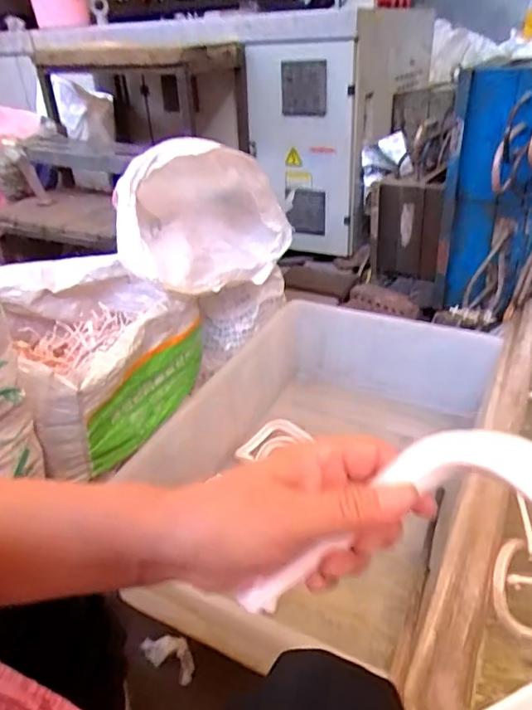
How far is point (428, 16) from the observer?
1.984m

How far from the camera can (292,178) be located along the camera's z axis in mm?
1837

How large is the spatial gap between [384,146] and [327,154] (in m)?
0.198

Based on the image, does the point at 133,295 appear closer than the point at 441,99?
Yes

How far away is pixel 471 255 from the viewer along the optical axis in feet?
4.983

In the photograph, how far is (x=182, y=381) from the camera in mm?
1110

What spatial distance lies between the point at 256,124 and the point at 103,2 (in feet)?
3.269

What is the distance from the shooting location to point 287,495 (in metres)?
0.252

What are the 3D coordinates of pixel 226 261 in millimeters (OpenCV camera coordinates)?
(-91, -216, 1196)

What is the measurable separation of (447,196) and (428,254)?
223 millimetres

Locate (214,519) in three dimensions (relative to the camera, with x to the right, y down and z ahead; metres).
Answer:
(-0.025, 0.080, 0.251)

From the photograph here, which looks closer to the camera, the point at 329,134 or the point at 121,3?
the point at 329,134

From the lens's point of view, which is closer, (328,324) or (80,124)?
(328,324)

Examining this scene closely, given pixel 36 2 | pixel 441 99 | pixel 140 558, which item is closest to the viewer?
pixel 140 558

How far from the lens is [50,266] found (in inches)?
50.02

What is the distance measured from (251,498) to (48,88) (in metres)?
2.004

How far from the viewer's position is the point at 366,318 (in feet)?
4.561

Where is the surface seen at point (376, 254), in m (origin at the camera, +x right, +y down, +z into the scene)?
(0.399, -0.363, 1.860)

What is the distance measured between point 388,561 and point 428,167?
1.331m

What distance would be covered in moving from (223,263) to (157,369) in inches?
12.54

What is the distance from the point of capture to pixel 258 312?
1.360 m

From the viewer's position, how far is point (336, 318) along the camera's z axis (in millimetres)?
1433

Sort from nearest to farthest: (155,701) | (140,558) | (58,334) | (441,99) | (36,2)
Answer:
(140,558)
(155,701)
(58,334)
(441,99)
(36,2)
